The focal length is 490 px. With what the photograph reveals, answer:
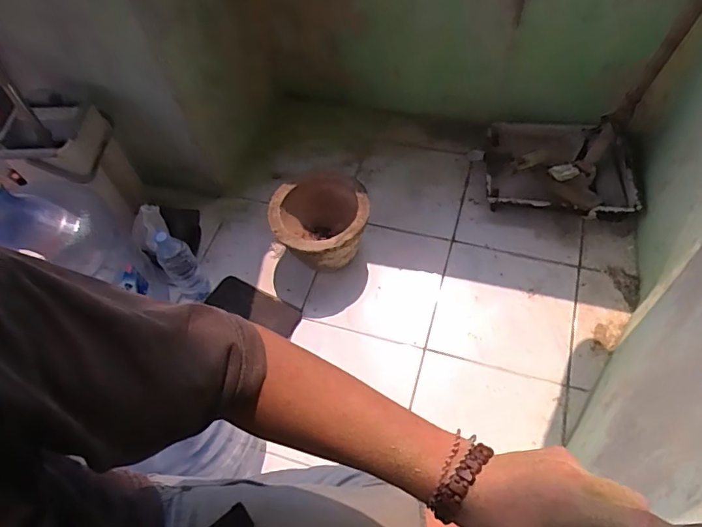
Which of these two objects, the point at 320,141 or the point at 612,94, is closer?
the point at 612,94

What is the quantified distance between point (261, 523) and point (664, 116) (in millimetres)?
1247

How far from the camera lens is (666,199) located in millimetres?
1128

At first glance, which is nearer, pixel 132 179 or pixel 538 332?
pixel 538 332

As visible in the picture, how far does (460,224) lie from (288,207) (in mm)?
444

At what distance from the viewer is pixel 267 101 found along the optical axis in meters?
1.467

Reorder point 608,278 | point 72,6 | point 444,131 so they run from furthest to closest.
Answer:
point 444,131
point 608,278
point 72,6

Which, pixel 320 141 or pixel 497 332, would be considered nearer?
pixel 497 332

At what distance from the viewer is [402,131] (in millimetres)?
1446

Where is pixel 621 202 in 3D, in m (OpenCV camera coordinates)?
(0.669, -0.151, 1.221)

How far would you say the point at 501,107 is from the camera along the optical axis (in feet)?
4.706

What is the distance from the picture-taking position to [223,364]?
0.331 m

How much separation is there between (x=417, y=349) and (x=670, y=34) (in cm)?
89.7

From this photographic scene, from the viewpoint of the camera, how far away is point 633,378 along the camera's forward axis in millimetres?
794

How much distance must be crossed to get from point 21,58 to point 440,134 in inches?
43.27

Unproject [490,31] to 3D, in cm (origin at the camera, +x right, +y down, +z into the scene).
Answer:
(37.7, -62.4, 132.8)

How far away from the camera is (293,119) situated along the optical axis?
1484 millimetres

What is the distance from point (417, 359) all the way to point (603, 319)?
42.5 cm

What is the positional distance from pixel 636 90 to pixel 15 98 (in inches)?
55.34

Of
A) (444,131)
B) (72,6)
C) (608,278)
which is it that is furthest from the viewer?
(444,131)

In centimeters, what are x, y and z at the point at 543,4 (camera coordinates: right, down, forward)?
(46.4, -62.5, 118.9)

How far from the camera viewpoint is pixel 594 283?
3.764 ft

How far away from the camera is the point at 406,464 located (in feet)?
1.094
